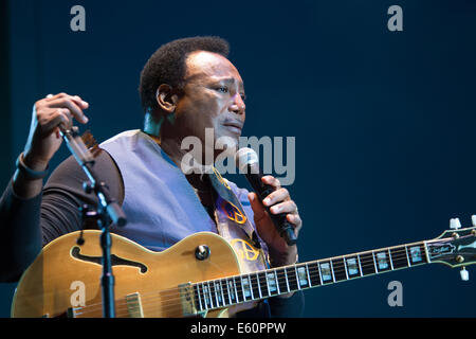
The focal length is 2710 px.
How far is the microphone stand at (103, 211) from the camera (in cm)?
510.8
